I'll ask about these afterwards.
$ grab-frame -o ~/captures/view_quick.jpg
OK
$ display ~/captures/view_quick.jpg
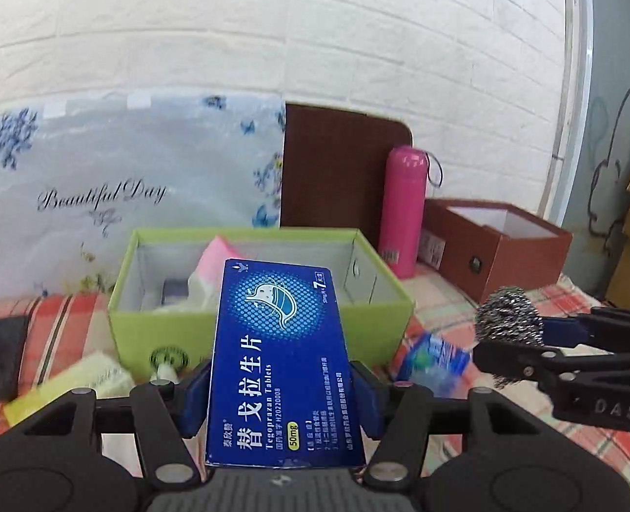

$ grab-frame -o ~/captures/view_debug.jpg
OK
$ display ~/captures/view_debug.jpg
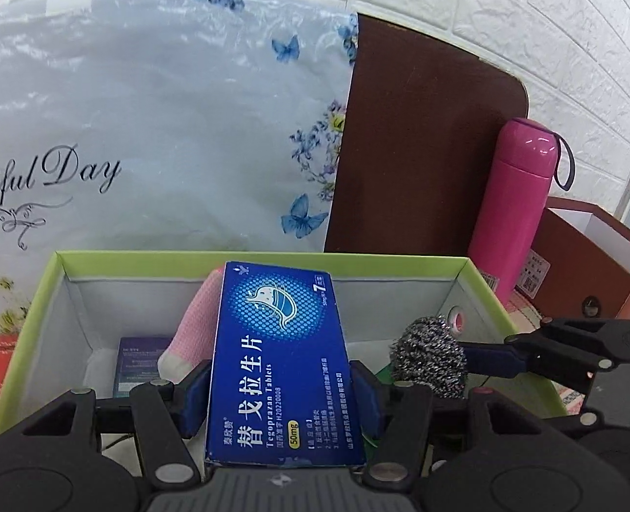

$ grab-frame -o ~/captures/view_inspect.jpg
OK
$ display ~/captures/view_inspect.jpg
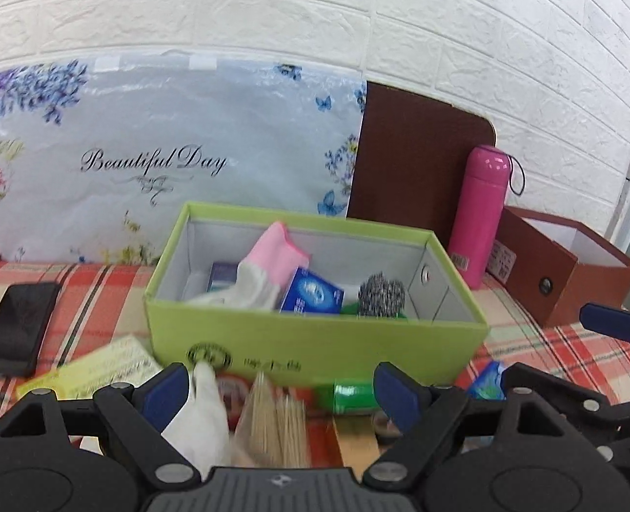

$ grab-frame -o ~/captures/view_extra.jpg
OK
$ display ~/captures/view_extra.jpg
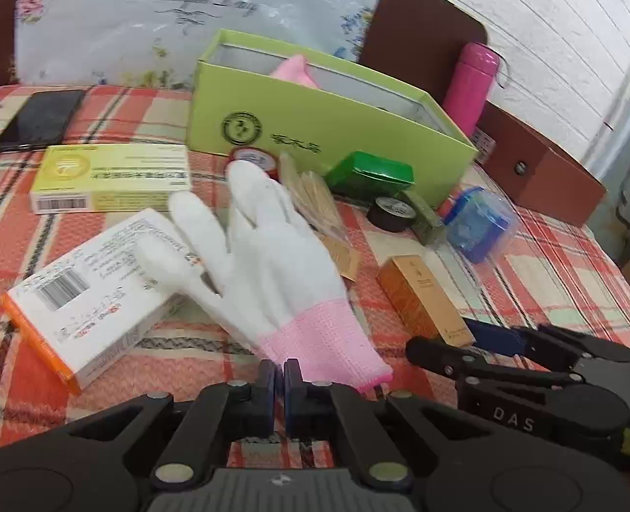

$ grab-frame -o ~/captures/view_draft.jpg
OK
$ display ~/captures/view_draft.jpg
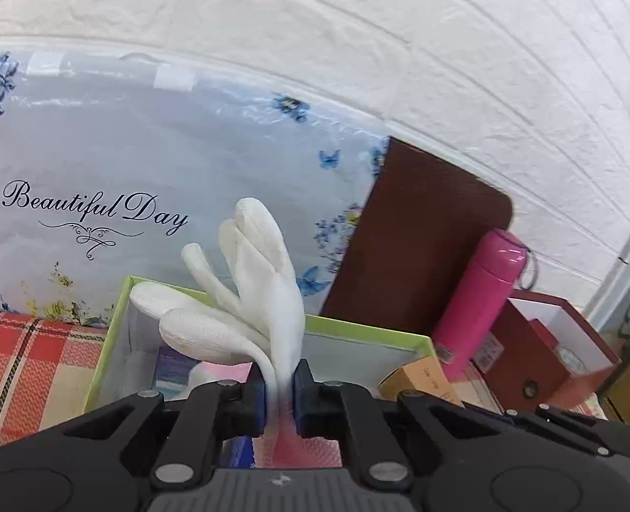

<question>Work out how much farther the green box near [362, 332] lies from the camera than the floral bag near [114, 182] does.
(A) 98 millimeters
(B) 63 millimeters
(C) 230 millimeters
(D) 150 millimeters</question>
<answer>B</answer>
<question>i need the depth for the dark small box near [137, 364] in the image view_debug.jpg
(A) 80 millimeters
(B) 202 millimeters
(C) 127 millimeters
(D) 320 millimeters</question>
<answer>B</answer>
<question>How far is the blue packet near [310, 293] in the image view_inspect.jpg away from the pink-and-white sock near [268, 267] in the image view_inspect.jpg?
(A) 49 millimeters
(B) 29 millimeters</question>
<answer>A</answer>
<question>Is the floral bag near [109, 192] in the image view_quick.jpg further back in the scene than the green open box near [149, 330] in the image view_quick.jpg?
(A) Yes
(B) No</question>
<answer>A</answer>
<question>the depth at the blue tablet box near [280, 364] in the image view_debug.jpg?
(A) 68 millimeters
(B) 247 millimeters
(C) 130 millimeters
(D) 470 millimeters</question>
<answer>C</answer>
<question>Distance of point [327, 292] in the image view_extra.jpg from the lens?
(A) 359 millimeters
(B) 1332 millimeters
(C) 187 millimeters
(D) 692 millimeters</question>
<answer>C</answer>
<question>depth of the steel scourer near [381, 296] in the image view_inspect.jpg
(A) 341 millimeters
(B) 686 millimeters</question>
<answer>A</answer>
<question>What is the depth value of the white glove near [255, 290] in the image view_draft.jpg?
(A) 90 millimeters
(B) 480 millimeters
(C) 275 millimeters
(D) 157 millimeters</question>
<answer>D</answer>
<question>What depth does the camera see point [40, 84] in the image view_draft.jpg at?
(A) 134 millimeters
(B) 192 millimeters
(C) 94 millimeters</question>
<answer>B</answer>
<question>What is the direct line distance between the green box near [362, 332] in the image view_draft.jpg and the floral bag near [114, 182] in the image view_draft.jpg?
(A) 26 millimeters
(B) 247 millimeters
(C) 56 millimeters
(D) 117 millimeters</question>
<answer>B</answer>
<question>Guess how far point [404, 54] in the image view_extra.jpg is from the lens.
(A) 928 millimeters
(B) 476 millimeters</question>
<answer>B</answer>
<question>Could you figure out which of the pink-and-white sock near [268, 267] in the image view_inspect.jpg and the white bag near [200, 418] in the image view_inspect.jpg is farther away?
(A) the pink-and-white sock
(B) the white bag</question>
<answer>A</answer>
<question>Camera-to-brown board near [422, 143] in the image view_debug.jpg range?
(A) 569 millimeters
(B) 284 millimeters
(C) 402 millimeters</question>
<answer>B</answer>
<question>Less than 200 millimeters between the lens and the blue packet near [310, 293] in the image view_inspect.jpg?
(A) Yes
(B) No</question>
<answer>B</answer>
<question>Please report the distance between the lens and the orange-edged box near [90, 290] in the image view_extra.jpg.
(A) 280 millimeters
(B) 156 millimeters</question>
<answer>B</answer>
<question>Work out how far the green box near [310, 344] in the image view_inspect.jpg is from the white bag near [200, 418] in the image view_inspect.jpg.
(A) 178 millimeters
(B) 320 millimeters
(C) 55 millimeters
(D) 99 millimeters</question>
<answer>D</answer>
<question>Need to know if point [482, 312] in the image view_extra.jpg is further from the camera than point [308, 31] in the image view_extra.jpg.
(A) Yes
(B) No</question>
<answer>B</answer>
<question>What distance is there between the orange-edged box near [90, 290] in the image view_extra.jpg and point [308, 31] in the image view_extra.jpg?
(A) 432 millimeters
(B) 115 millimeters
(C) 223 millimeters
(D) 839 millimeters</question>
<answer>A</answer>
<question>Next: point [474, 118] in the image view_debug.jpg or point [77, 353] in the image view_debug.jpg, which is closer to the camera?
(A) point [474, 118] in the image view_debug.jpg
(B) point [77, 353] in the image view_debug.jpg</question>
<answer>B</answer>
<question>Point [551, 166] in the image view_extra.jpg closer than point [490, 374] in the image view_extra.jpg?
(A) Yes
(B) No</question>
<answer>B</answer>
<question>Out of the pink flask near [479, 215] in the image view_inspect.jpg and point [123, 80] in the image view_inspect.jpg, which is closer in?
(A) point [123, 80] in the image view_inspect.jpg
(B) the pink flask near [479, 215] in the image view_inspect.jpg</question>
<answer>A</answer>
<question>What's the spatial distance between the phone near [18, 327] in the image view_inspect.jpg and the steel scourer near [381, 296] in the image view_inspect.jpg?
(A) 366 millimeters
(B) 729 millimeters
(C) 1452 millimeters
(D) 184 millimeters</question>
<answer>A</answer>
